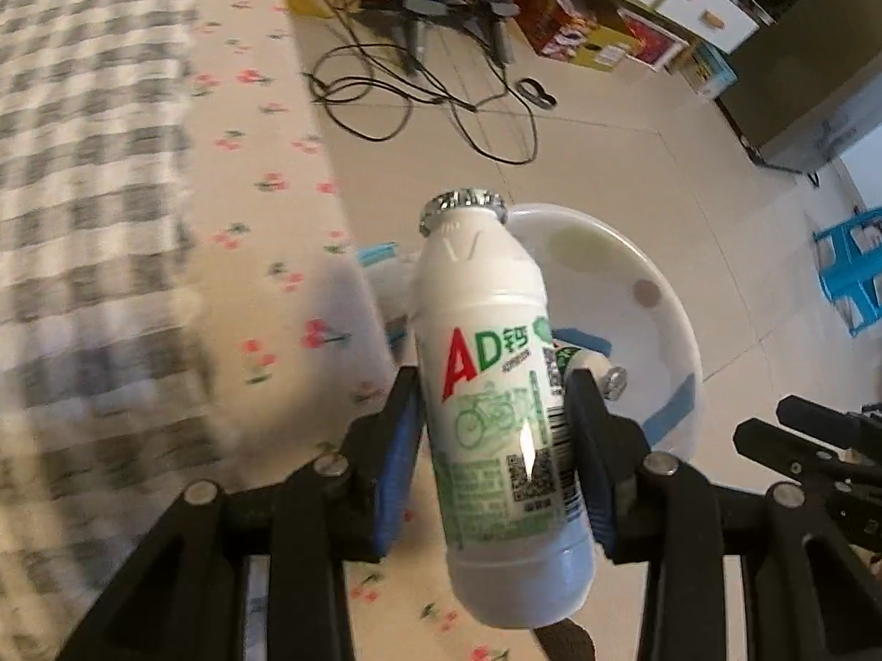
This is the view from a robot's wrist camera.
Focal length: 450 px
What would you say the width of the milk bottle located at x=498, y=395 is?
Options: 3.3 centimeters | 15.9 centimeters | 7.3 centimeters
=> 3.3 centimeters
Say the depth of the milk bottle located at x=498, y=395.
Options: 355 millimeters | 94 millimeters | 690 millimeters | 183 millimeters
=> 94 millimeters
